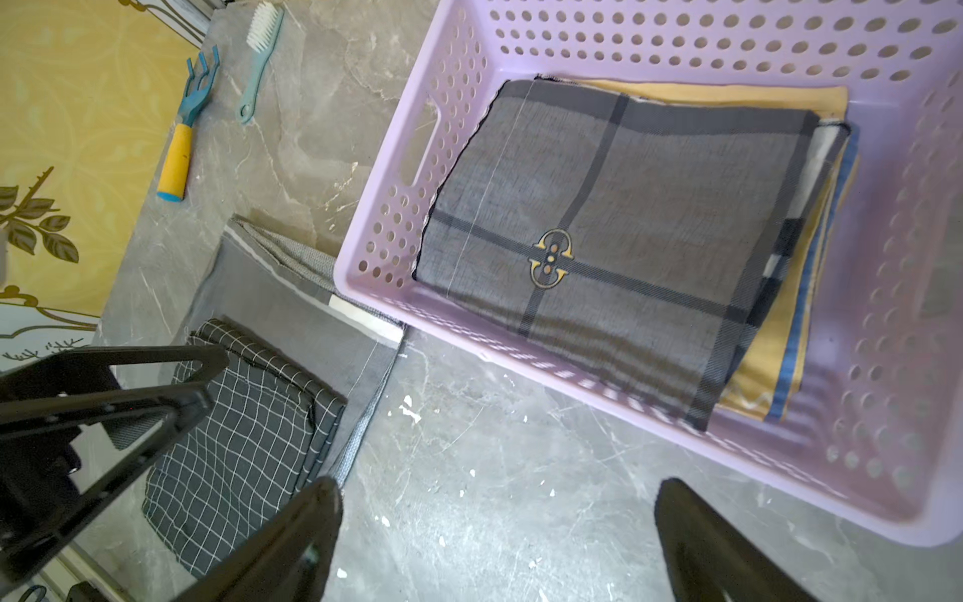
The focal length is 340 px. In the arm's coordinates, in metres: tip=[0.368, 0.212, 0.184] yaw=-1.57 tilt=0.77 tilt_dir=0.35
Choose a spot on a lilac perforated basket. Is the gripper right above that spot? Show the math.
Lilac perforated basket: at (864, 452)
Spot straight below the gripper: (564, 431)
Error right in the image ≈ 0.155 m
Error up in the image ≈ 0.000 m
Image right, in the arm's axes = (cos(yaw), sin(yaw)) = (cos(-1.57), sin(-1.57)) = (0.001, -1.000)
Image up, in the arm's axes = (-sin(yaw), cos(yaw)) = (1.000, 0.001)
Move = error right × image right + error up × image up = 0.155 × (0.001, -1.000) + 0.000 × (1.000, 0.001) = (0.000, -0.155) m
Goal = tip + move = (0.368, 0.212) + (0.000, -0.155) = (0.368, 0.057) m
Length of the move = √(0.000² + (-0.155)²) = 0.155 m
Lined up (within 0.02 m)? 0.155 ≥ 0.02, so no
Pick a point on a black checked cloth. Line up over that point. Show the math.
Black checked cloth: at (249, 458)
Spot straight below the gripper: (564, 431)
Error right in the image ≈ -0.295 m
Error up in the image ≈ -0.032 m
Image right, in the arm's axes = (cos(yaw), sin(yaw)) = (cos(-1.57), sin(-1.57)) = (0.001, -1.000)
Image up, in the arm's axes = (-sin(yaw), cos(yaw)) = (1.000, 0.001)
Move = error right × image right + error up × image up = -0.295 × (0.001, -1.000) + (-0.032) × (1.000, 0.001) = (-0.032, 0.295) m
Goal = tip + move = (0.368, 0.212) + (-0.032, 0.295) = (0.336, 0.507) m
Length of the move = √((-0.032)² + 0.295²) = 0.297 m
Lined up before moving (within 0.02 m)? 0.297 ≥ 0.02, so no
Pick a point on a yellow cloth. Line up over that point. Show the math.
Yellow cloth: at (827, 101)
Spot straight below the gripper: (564, 431)
Error right in the image ≈ 0.188 m
Error up in the image ≈ 0.207 m
Image right, in the arm's axes = (cos(yaw), sin(yaw)) = (cos(-1.57), sin(-1.57)) = (0.001, -1.000)
Image up, in the arm's axes = (-sin(yaw), cos(yaw)) = (1.000, 0.001)
Move = error right × image right + error up × image up = 0.188 × (0.001, -1.000) + 0.207 × (1.000, 0.001) = (0.207, -0.188) m
Goal = tip + move = (0.368, 0.212) + (0.207, -0.188) = (0.575, 0.024) m
Length of the move = √(0.207² + (-0.188)²) = 0.280 m
Lined up before moving (within 0.02 m)? 0.280 ≥ 0.02, so no
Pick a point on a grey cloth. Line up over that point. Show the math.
Grey cloth: at (610, 209)
Spot straight below the gripper: (564, 431)
Error right in the image ≈ 0.043 m
Error up in the image ≈ 0.144 m
Image right, in the arm's axes = (cos(yaw), sin(yaw)) = (cos(-1.57), sin(-1.57)) = (0.001, -1.000)
Image up, in the arm's axes = (-sin(yaw), cos(yaw)) = (1.000, 0.001)
Move = error right × image right + error up × image up = 0.043 × (0.001, -1.000) + 0.144 × (1.000, 0.001) = (0.144, -0.043) m
Goal = tip + move = (0.368, 0.212) + (0.144, -0.043) = (0.512, 0.169) m
Length of the move = √(0.144² + (-0.043)²) = 0.150 m
Lined up before moving (within 0.02 m)? 0.150 ≥ 0.02, so no
